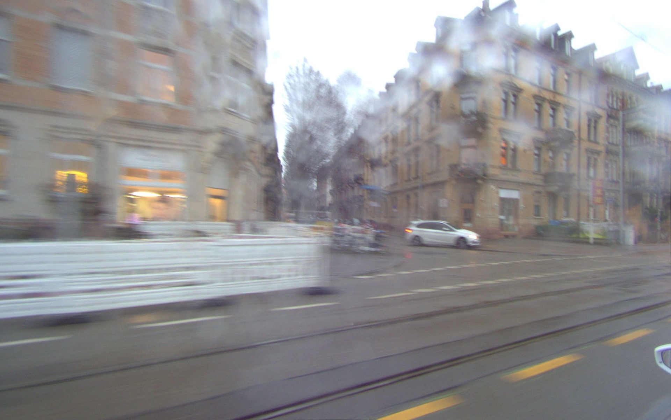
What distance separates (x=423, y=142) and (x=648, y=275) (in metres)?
22.9

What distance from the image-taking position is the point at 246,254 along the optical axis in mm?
6527

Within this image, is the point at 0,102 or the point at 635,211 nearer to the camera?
the point at 0,102

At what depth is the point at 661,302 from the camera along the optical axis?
679cm

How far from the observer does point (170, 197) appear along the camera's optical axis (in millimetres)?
7029

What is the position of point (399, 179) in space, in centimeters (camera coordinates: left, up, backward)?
(-677, 352, -3775)

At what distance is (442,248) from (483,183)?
320 inches

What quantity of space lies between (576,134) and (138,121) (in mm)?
35688

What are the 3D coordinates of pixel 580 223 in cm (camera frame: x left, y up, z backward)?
(-1924, -80, -2728)

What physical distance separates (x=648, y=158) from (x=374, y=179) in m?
30.6

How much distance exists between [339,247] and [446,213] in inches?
525

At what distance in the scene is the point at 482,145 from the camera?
84.6 ft

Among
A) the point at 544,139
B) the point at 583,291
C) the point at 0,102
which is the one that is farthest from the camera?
the point at 544,139

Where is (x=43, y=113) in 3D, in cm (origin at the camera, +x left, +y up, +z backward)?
(1094, 351, -1278)

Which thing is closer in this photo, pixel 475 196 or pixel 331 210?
pixel 331 210

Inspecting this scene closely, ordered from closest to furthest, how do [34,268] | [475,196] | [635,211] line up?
1. [34,268]
2. [475,196]
3. [635,211]

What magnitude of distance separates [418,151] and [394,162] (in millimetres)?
6978

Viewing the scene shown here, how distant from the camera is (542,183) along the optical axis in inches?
1159

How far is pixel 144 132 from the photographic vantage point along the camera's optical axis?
47.1 ft

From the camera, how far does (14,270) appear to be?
4.83 meters

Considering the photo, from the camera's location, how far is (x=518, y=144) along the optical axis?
27604 mm

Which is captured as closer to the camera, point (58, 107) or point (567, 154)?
point (58, 107)

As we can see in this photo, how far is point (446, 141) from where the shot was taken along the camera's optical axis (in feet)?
88.3
